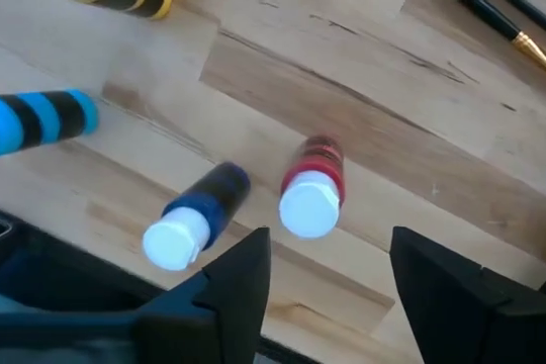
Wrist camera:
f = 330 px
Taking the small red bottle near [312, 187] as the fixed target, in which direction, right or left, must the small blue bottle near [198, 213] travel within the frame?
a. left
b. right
b.
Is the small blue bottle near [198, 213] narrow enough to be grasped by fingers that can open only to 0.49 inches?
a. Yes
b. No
b.
